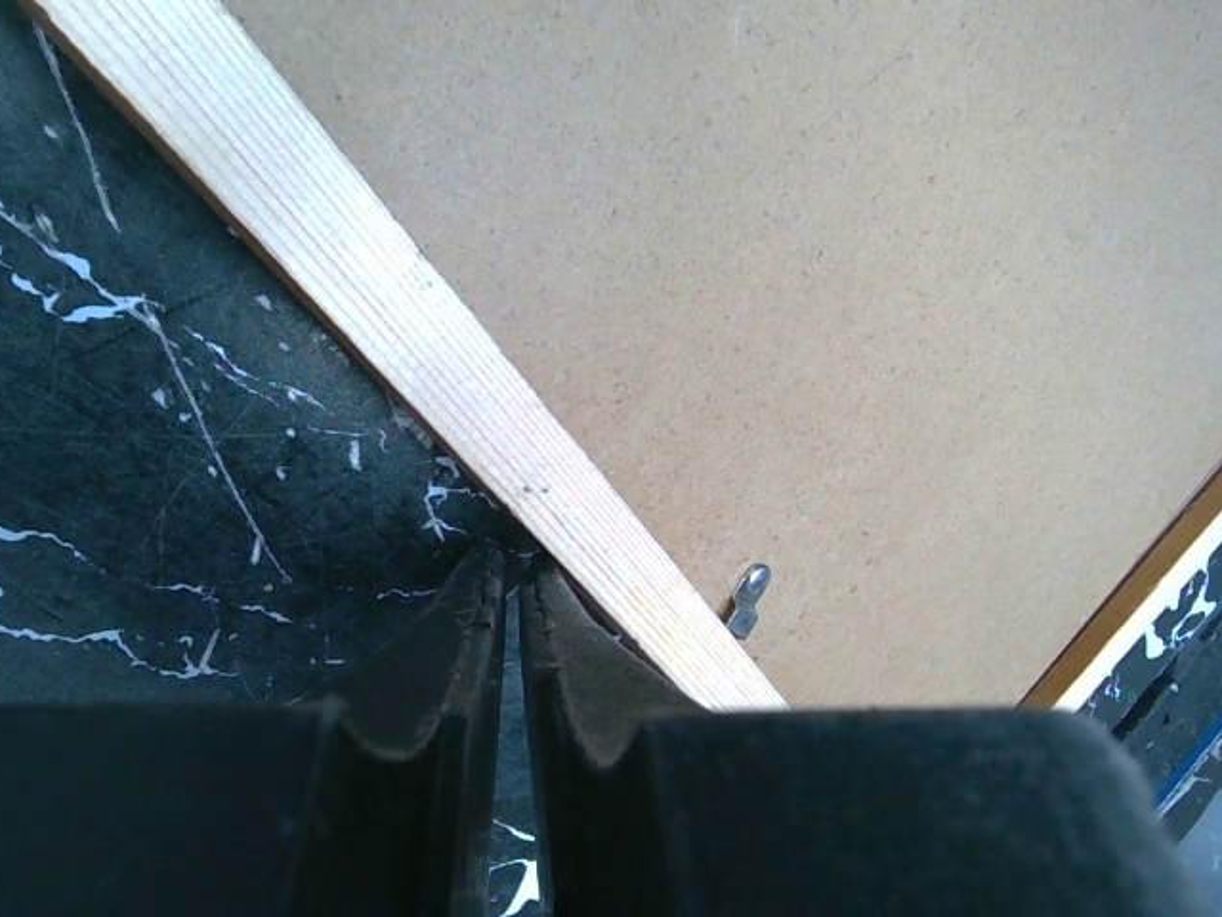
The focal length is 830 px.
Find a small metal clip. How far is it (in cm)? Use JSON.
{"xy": [741, 616], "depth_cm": 17.3}
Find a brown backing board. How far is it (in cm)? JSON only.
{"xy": [888, 256], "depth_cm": 15.7}
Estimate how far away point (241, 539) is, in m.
0.127
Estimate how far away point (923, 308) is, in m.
0.167
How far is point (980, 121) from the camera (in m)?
0.156
